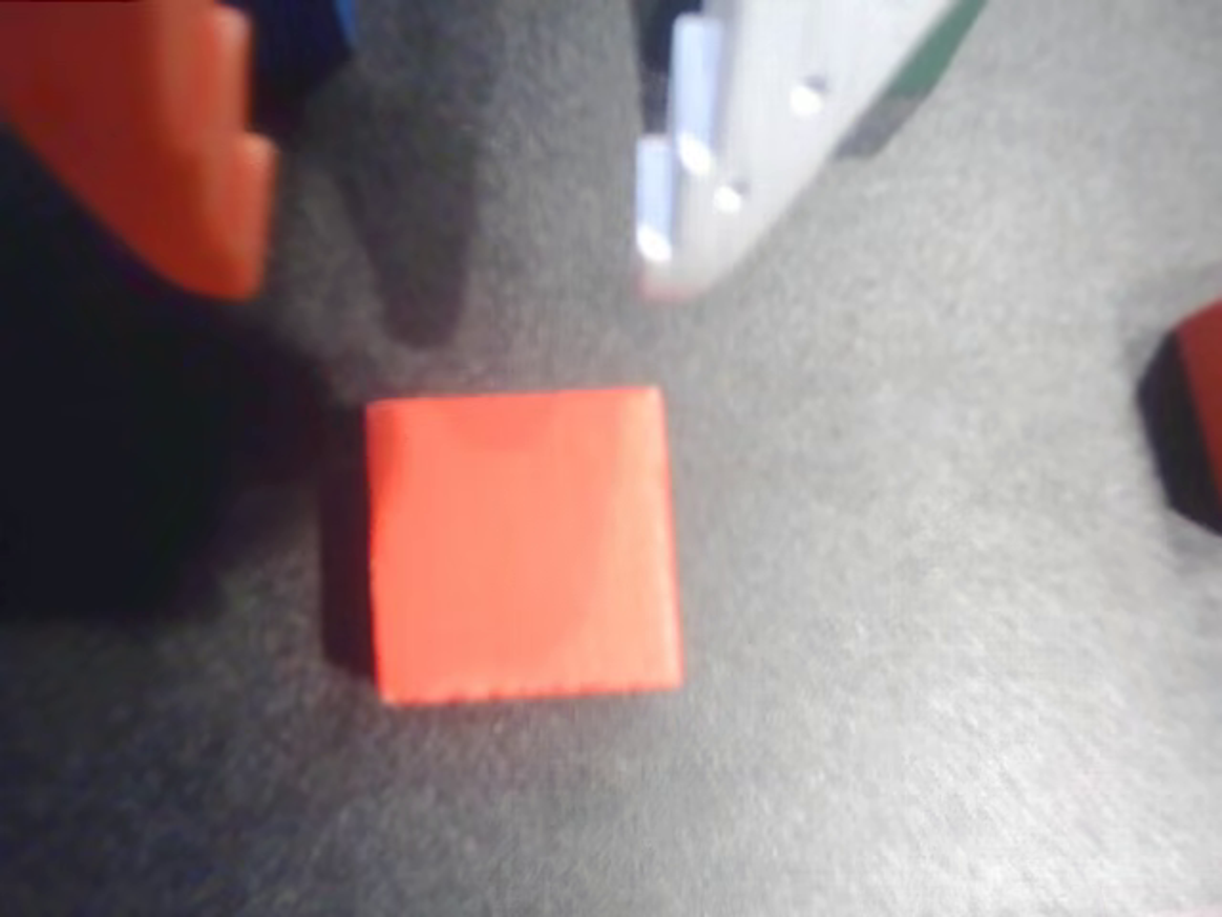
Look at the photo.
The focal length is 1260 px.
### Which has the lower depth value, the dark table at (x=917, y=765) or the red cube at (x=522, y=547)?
The red cube.

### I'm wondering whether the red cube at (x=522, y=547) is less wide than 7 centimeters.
Yes.

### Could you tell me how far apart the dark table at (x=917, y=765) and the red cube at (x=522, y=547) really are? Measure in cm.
Approximately 6.3 centimeters.

